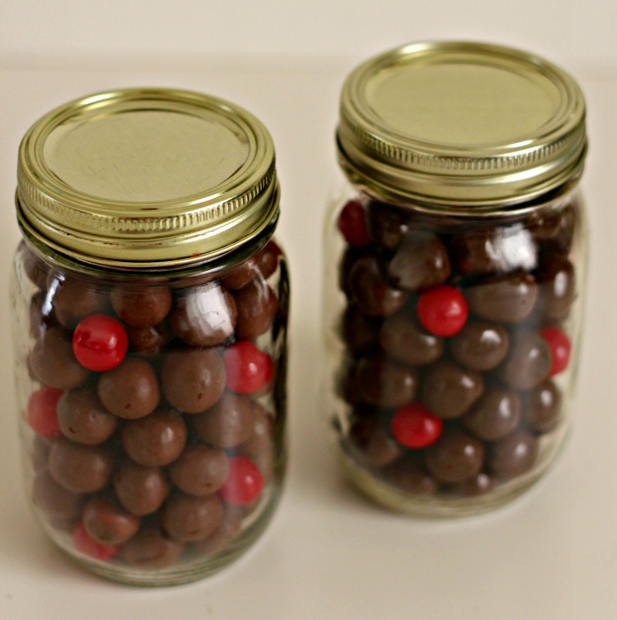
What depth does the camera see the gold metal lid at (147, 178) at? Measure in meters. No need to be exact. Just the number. 0.41
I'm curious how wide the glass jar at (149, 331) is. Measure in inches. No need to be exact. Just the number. 3
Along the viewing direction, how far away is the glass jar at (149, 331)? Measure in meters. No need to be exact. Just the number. 0.41
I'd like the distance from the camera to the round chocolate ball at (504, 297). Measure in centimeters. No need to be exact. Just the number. 44
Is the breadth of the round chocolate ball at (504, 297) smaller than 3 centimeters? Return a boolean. true
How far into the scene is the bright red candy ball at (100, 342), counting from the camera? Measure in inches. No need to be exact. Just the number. 16
